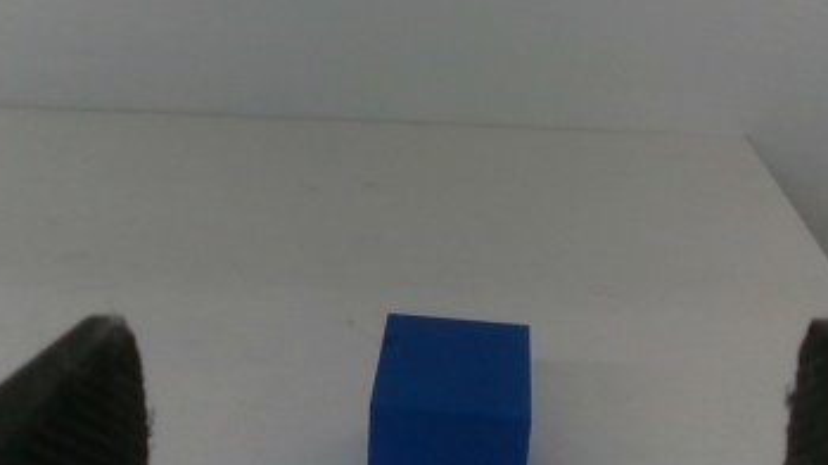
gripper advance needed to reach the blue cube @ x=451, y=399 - 0.177 m
